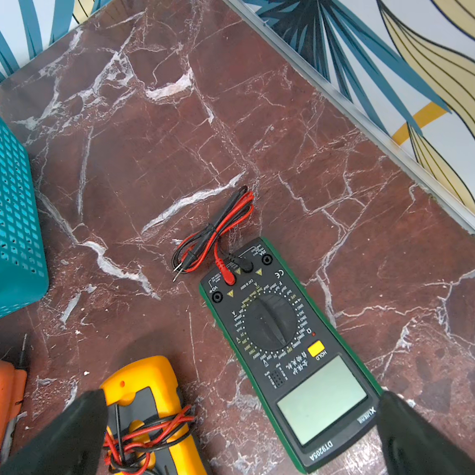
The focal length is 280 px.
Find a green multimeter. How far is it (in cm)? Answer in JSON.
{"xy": [319, 391], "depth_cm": 22.5}
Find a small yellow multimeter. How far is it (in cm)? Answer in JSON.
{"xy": [156, 464], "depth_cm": 21.9}
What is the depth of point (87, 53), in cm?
39.7
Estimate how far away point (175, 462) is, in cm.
21.7
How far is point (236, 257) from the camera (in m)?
0.251
